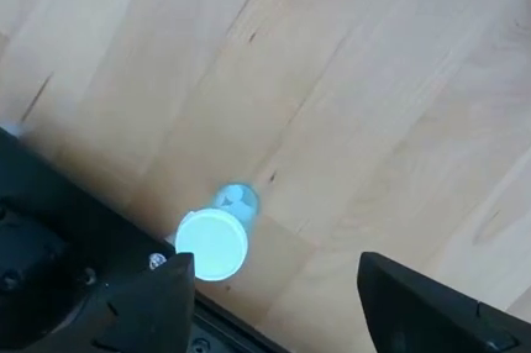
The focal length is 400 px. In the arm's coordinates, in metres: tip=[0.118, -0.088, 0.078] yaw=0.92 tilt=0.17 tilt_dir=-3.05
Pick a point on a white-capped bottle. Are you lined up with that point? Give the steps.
White-capped bottle: pixel (209, 245)
Where the gripper would land: (281, 200)
Offset right in the picture: about -0.026 m
Offset up in the picture: about -0.004 m
Picture right, in the arm's axes = (cos(yaw), sin(yaw)) = (cos(0.92), sin(0.92)) = (0.606, 0.796)
Picture up, in the arm's axes = (-sin(yaw), cos(yaw)) = (-0.796, 0.606)
Move = offset right * picture right + offset up * picture up = -0.026 * (0.606, 0.796) + (-0.004) * (-0.796, 0.606) = (-0.013, -0.023) m
Target = tip + move = (0.118, -0.088) + (-0.013, -0.023) = (0.105, -0.111) m
Length of the move = sqrt((-0.013)^2 + (-0.023)^2) = 0.026 m
Lined up (within 0.02 m)? 0.026 >= 0.02, so no
